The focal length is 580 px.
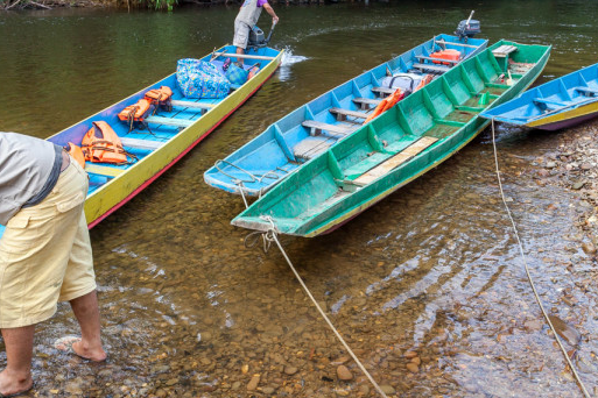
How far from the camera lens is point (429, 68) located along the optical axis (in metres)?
10.6

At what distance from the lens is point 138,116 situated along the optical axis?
24.3ft

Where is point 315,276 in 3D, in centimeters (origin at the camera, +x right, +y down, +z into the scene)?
(13, 63, 518)

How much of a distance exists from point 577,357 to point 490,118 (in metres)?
4.47

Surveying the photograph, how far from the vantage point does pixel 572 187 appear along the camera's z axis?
6.99 m

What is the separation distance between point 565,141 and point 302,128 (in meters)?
3.96

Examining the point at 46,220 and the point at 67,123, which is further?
the point at 67,123

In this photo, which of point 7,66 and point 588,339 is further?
point 7,66

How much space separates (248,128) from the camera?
845 cm

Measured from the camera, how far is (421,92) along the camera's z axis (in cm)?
819

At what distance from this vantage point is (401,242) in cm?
578

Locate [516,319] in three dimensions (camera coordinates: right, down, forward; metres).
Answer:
(1.67, 0.89, 4.71)

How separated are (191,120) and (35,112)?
2.51 metres

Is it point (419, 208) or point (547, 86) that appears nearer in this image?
point (419, 208)

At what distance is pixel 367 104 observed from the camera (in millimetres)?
8379

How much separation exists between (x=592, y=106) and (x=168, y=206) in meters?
6.67

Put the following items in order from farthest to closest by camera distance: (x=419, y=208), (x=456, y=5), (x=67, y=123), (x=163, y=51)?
(x=456, y=5)
(x=163, y=51)
(x=67, y=123)
(x=419, y=208)

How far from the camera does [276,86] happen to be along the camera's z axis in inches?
418

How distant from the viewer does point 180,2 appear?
63.3ft

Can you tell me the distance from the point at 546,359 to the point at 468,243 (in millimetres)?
1642

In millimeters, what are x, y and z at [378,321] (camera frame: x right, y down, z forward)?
(595, 902, 4629)

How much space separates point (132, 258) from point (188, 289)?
0.72m

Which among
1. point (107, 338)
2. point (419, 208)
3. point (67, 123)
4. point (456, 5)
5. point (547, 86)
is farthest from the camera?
point (456, 5)
